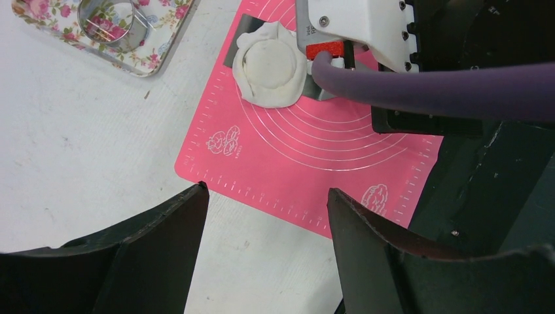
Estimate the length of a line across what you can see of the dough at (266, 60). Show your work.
Physical span ≈ 10.2 cm
Edge pixels: (255, 31), (285, 106)
Apparent span = √((285 - 255)² + (106 - 31)²) = 81 px
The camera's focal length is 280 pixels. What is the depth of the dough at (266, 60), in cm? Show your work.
Distance from the camera = focal length · physical span / apparent span = 280 · 10.2 / 81 = 35.3 cm
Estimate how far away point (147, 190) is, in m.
0.365
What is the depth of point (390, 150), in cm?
34.9
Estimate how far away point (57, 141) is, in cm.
37.1
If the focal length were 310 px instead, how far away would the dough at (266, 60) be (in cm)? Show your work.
Distance from the camera = focal length · physical span / apparent span = 310 · 10.2 / 81 = 39.0 cm
